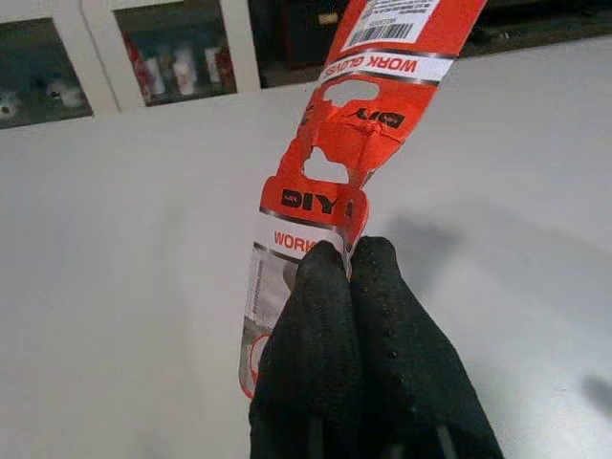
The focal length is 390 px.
For this image, determine the depth of the spot at pixel <557, 317>.
A: 17 cm
B: 24 cm
C: 50 cm
D: 35 cm
Answer: B
How distant is the spot at pixel <557, 317> from the spot at pixel <442, 287>?
A: 7 cm
B: 13 cm
C: 4 cm
Answer: A
Can you tell if the spot at pixel <171, 292> is closer to the camera than the spot at pixel <272, 363>?
A: No
B: Yes
Answer: A
distance from camera to the spot at pixel <221, 68>?
A: 51 cm
B: 108 cm
Answer: B
Range to the spot at pixel <252, 305>?
A: 9 cm
B: 14 cm
C: 21 cm
Answer: B
